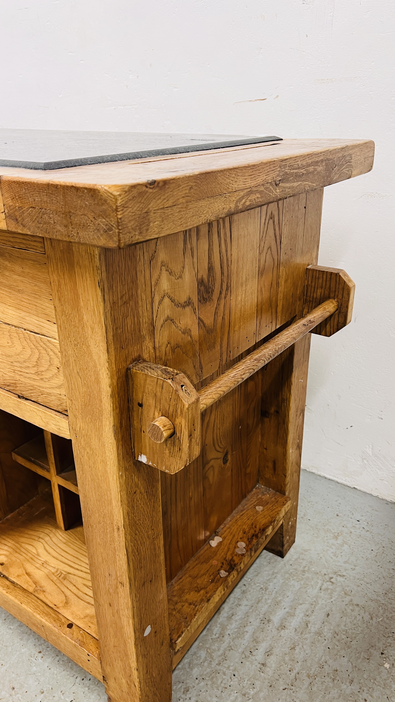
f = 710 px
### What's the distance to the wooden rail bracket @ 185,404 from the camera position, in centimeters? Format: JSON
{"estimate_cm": 114.4}

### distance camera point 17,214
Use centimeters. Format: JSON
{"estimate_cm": 107.4}

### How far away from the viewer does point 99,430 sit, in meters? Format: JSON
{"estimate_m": 1.217}

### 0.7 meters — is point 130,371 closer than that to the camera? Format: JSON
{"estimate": false}

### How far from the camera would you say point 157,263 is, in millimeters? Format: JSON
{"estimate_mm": 1191}

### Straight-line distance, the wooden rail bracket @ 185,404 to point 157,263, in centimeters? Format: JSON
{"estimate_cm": 24.2}

